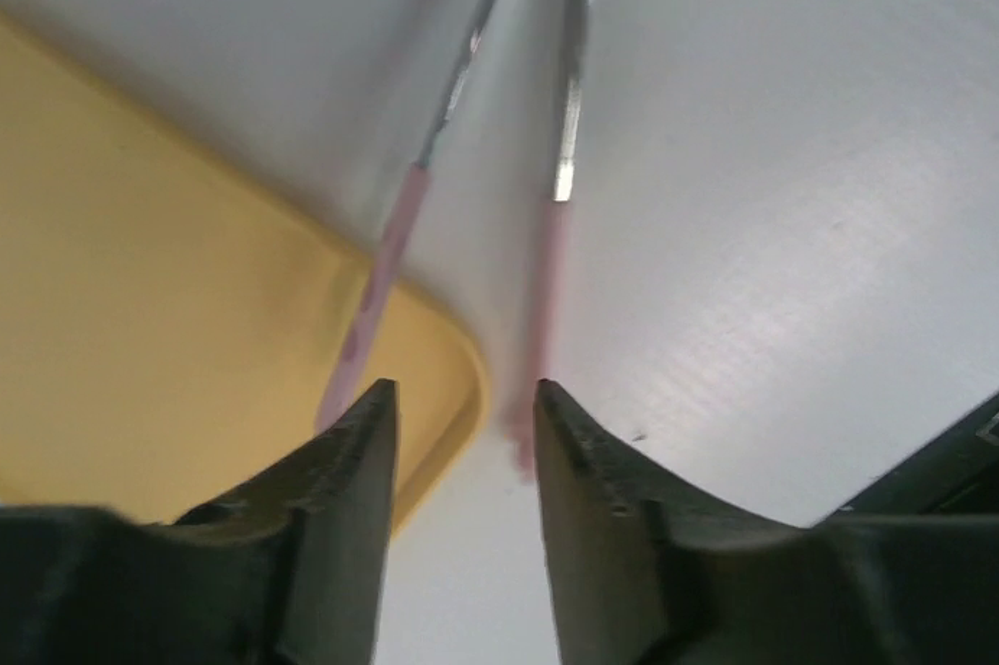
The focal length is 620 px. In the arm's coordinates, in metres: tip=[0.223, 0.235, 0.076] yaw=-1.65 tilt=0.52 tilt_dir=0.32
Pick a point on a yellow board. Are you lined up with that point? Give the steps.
Yellow board: pixel (106, 300)
Spot straight below the gripper: (512, 289)
Gap right in the picture ≈ -0.164 m
Gap up in the picture ≈ -0.019 m
Picture right, in the arm's axes = (cos(yaw), sin(yaw)) = (cos(-1.65), sin(-1.65)) = (-0.079, -0.997)
Picture up, in the arm's axes = (-sin(yaw), cos(yaw)) = (0.997, -0.079)
Move = gap right * picture right + gap up * picture up = -0.164 * (-0.079, -0.997) + (-0.019) * (0.997, -0.079) = (-0.006, 0.165) m
Target = tip + move = (0.223, 0.235) + (-0.006, 0.165) = (0.217, 0.400) m
Distance to move = sqrt((-0.006)^2 + 0.165^2) = 0.165 m
Lined up (within 0.02 m)? 0.165 >= 0.02, so no
